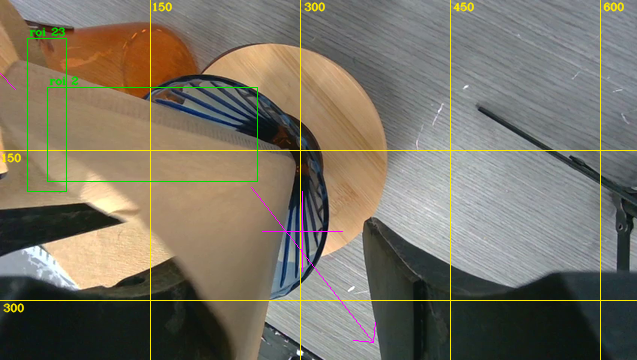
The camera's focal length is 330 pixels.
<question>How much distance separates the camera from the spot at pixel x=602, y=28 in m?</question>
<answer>Approximately 0.191 metres.</answer>
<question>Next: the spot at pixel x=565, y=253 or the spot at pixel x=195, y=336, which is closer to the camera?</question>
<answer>The spot at pixel x=195, y=336.</answer>
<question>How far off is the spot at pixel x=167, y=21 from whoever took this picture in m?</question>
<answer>Approximately 0.269 metres.</answer>
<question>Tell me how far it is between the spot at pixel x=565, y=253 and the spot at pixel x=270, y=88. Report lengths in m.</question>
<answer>Approximately 0.242 metres.</answer>
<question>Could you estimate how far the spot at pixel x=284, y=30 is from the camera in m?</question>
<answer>Approximately 0.244 metres.</answer>
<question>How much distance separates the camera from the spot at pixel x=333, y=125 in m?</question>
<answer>Approximately 0.160 metres.</answer>
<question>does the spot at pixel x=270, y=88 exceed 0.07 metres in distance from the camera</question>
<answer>Yes.</answer>
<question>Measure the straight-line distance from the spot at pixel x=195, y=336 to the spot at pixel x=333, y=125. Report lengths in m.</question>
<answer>Approximately 0.113 metres.</answer>
